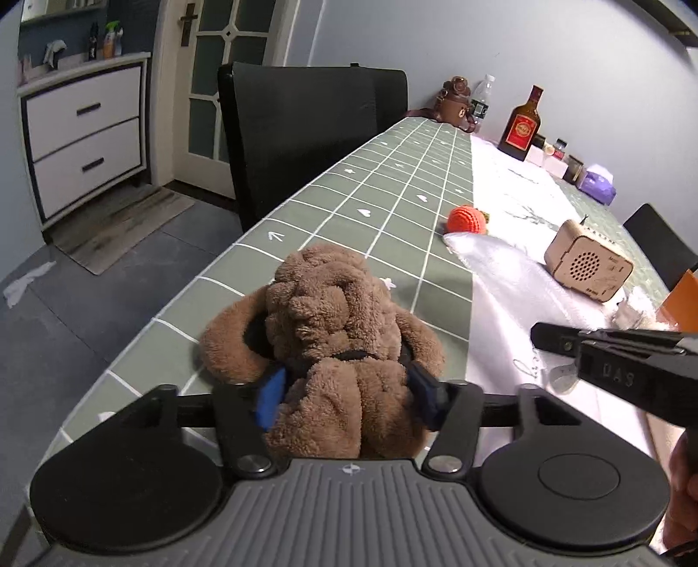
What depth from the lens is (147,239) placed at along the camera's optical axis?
1.276m

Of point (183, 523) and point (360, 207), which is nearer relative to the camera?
point (183, 523)

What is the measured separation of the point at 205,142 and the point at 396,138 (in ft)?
4.411

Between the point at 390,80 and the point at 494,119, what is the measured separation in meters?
0.461

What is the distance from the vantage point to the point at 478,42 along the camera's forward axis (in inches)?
31.28

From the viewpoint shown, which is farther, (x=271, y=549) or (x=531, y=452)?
(x=531, y=452)

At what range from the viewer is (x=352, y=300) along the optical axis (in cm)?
14.7

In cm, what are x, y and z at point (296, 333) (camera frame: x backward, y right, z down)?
(-14.3, -2.4, 1.8)

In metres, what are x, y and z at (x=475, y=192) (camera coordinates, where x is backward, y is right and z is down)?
(-0.479, 0.199, -0.157)

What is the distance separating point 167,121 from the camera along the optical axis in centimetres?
141.4

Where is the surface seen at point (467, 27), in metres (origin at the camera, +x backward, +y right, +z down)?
(-0.771, 0.391, -0.884)

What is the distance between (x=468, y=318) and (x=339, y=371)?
16.1 cm

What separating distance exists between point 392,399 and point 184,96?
6.101 feet

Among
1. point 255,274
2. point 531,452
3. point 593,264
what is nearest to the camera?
point 531,452

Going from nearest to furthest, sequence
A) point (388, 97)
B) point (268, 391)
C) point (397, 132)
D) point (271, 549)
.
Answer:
point (271, 549) < point (268, 391) < point (397, 132) < point (388, 97)

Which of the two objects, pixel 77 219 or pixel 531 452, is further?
pixel 77 219

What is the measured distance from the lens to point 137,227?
131.5 centimetres

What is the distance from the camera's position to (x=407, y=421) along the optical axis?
0.382 feet

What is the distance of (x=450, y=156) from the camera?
61.3 cm

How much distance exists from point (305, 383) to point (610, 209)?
1.366 metres

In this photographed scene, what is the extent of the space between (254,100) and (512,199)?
1.506ft

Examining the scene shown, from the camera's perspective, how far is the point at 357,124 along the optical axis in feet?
1.637

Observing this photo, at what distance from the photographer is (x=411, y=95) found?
0.983 m
